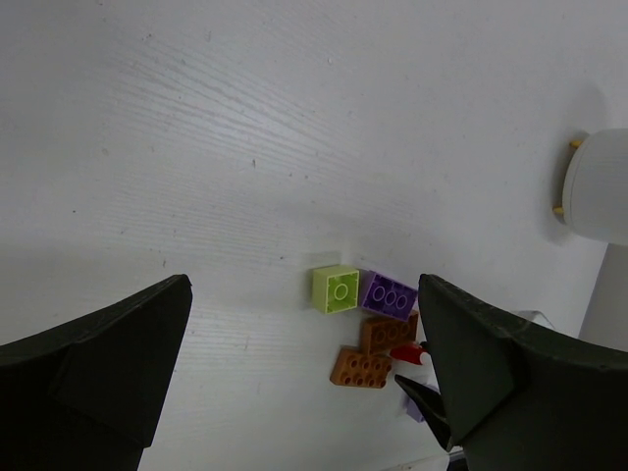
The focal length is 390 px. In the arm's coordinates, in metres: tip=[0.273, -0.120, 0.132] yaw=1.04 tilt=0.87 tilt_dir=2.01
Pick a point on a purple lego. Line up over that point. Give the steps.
Purple lego: pixel (385, 296)
Spot straight below the gripper: (201, 234)
Gap right in the image ≈ 0.149 m
Gap up in the image ≈ -0.069 m
Image right, in the arm's axes = (cos(yaw), sin(yaw)) = (cos(1.04), sin(1.04)) = (0.506, 0.862)
Image up, in the arm's axes = (-sin(yaw), cos(yaw)) = (-0.862, 0.506)
Move = gap right · image right + gap up · image up = 0.149 · (0.506, 0.862) + (-0.069) · (-0.862, 0.506) = (0.135, 0.094) m
New position = tip + move = (0.273, -0.120) + (0.135, 0.094) = (0.408, -0.026) m
Length of the move = √(0.135² + 0.094²) = 0.165 m
Already lined up (within 0.02 m)? 0.165 ≥ 0.02, so no
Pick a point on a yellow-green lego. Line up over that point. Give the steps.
Yellow-green lego: pixel (335, 284)
Spot straight below the gripper: (201, 234)
Gap right in the image ≈ 0.096 m
Gap up in the image ≈ -0.048 m
Image right, in the arm's axes = (cos(yaw), sin(yaw)) = (cos(1.04), sin(1.04)) = (0.506, 0.862)
Image up, in the arm's axes = (-sin(yaw), cos(yaw)) = (-0.862, 0.506)
Move = gap right · image right + gap up · image up = 0.096 · (0.506, 0.862) + (-0.048) · (-0.862, 0.506) = (0.090, 0.058) m
New position = tip + move = (0.273, -0.120) + (0.090, 0.058) = (0.363, -0.062) m
Length of the move = √(0.090² + 0.058²) = 0.107 m
Already lined up (within 0.02 m)? 0.107 ≥ 0.02, so no
